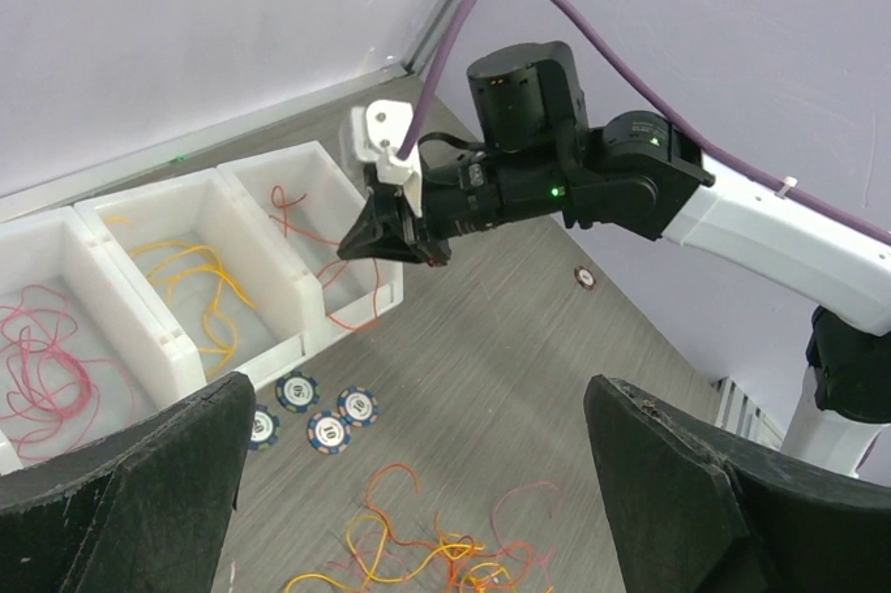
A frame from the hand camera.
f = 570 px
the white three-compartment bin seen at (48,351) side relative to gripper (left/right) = left
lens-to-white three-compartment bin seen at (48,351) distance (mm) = 418
